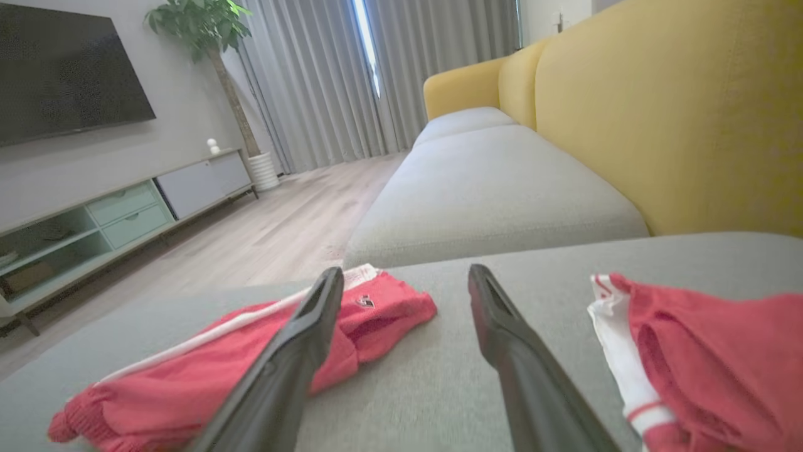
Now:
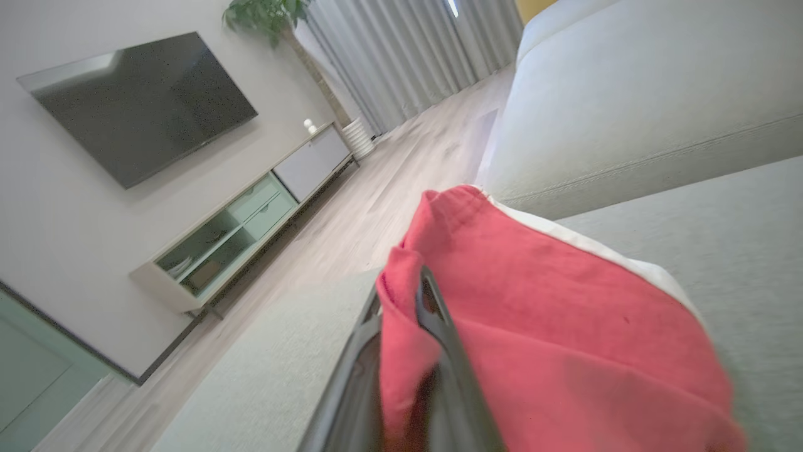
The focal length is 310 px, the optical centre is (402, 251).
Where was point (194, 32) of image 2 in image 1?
[108, 18]
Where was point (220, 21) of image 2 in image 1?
[142, 18]
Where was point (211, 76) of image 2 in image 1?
[113, 65]
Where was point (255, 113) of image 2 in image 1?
[152, 116]
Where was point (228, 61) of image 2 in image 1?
[138, 57]
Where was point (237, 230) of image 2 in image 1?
[90, 233]
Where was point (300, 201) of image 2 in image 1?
[179, 217]
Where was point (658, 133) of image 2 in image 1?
[460, 225]
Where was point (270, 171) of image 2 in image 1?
[151, 178]
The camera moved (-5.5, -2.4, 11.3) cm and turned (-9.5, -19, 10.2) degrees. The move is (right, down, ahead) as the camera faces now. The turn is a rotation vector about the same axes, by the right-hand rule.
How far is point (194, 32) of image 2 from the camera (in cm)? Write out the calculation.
In image 1: (108, 18)
Lens distortion: too large to triangulate
Depth ≈ 225.1 cm
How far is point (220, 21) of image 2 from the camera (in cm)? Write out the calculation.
In image 1: (142, 18)
Lens distortion: too large to triangulate
Depth ≈ 250.7 cm
